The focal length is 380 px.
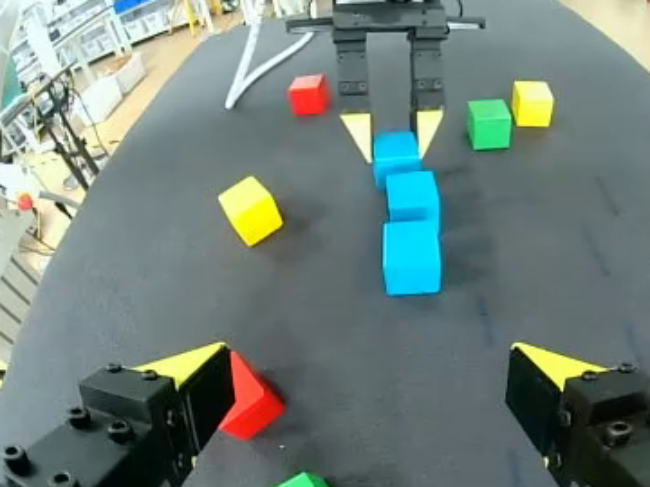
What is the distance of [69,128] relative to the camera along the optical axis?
1225 mm

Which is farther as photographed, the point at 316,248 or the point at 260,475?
the point at 316,248

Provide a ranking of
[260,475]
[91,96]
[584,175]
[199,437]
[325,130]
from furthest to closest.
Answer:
[91,96], [325,130], [584,175], [260,475], [199,437]

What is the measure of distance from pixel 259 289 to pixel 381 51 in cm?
34.9

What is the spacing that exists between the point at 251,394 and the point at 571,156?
28.0 centimetres

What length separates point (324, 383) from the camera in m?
0.192

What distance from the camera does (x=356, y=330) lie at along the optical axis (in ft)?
0.678

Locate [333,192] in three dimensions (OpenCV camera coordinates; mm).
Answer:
(6, -38, 282)

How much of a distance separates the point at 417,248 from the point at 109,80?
3.227 m

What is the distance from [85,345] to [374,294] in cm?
21.8

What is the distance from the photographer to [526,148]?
26.7 cm

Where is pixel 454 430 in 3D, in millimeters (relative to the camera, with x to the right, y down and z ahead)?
(58, 91, 159)

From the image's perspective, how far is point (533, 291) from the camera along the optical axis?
0.193 metres

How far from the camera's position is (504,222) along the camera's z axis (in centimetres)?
22.8

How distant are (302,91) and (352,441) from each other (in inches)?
11.87

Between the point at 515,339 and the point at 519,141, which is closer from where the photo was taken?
the point at 515,339

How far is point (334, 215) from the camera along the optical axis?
0.876 ft

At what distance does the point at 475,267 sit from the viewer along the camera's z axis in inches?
8.41

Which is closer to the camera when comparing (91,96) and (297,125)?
(297,125)

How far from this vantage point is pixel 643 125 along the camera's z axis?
253 mm

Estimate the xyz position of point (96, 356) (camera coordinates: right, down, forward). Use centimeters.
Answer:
(-16.8, 8.3, 23.3)

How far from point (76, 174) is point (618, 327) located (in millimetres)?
1795

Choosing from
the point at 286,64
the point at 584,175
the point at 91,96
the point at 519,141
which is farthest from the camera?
the point at 91,96
